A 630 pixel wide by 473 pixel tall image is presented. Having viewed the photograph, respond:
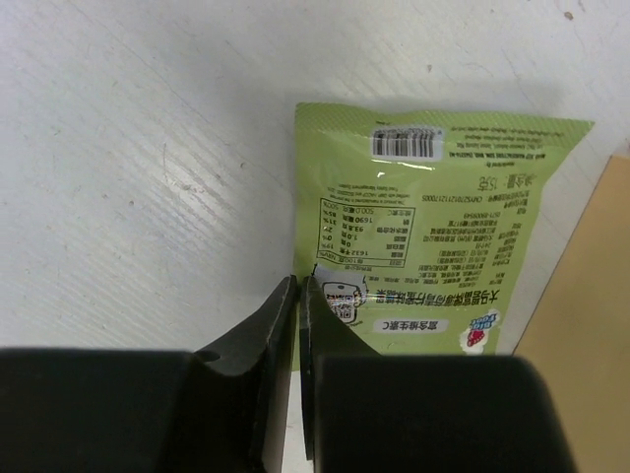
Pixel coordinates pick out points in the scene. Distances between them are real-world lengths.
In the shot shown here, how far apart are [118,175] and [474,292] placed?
135mm

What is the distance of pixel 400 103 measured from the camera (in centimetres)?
12.3

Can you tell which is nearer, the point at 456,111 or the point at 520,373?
the point at 520,373

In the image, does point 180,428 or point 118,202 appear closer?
point 180,428

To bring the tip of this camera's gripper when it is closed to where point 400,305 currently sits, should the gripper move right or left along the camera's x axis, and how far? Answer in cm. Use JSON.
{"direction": "right", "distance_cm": 3.9}

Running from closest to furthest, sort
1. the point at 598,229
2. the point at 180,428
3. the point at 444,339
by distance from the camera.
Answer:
the point at 180,428, the point at 598,229, the point at 444,339

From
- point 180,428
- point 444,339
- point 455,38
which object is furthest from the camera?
point 444,339

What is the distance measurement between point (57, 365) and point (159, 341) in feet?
0.425

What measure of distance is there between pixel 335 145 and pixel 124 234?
0.079 m

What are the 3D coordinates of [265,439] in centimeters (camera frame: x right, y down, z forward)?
(-0.8, 3.3, 6.4)

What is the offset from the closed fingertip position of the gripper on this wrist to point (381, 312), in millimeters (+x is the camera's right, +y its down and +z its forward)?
(32, 11, 2)

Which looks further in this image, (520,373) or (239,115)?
(239,115)

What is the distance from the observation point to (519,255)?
0.146 metres

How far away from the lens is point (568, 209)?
142 millimetres

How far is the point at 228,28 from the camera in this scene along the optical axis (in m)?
0.111

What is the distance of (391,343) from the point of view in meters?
0.158

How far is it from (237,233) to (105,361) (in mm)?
105

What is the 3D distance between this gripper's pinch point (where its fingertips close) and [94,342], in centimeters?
8.3

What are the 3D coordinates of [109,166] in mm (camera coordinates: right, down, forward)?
(-67, -25, 124)

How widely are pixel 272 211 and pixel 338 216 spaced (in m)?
0.023

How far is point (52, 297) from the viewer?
0.141 meters

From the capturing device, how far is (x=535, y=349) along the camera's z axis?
160 millimetres

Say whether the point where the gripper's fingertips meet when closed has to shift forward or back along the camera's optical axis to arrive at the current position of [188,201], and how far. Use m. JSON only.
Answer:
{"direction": "back", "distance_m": 0.019}

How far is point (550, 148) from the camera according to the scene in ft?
0.416

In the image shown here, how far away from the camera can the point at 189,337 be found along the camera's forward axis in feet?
0.502

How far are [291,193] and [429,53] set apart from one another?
6.1 centimetres

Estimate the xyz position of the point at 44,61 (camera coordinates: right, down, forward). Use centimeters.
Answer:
(-7.8, -5.2, 11.0)
